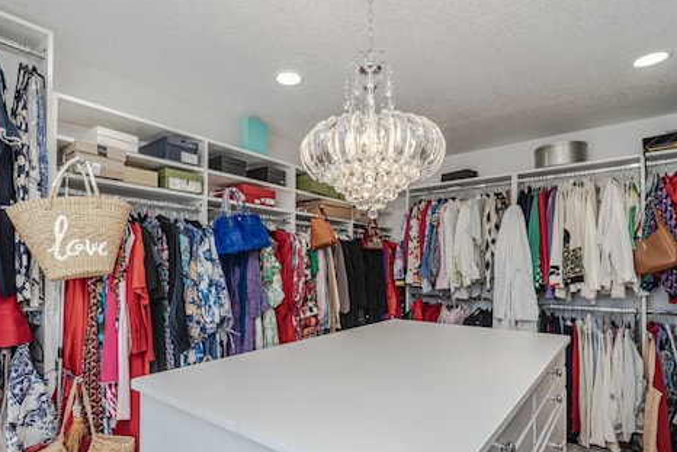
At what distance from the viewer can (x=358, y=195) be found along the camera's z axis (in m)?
1.49

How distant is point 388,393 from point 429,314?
2.59 meters

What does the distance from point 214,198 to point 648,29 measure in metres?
2.35

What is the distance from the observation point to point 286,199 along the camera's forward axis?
9.53ft

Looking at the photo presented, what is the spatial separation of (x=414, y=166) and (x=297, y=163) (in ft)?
6.80

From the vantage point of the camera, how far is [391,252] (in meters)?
3.69

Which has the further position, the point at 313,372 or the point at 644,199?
the point at 644,199

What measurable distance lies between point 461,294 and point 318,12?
7.84 ft

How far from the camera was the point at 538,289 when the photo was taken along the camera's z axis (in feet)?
9.63

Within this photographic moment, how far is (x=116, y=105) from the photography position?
84.8 inches

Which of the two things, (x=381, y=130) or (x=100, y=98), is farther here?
(x=100, y=98)

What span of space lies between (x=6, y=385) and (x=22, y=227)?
25.7 inches

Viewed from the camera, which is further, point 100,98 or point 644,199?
point 644,199

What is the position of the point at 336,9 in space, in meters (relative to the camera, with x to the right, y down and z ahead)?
(-0.02, -0.89, 1.64)

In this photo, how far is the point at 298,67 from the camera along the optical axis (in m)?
2.11

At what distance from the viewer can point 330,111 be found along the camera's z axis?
273cm

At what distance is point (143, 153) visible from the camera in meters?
2.18

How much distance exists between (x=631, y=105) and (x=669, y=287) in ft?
3.96

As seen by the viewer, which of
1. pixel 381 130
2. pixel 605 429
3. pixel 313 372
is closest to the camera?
pixel 313 372

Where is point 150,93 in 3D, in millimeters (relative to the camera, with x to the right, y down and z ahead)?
(-1202, -829, 2341)

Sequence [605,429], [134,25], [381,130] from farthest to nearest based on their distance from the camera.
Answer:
[605,429], [134,25], [381,130]

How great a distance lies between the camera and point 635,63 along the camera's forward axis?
7.22 feet

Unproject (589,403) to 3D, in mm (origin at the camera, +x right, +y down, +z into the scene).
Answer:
(1654, 1195, 2588)
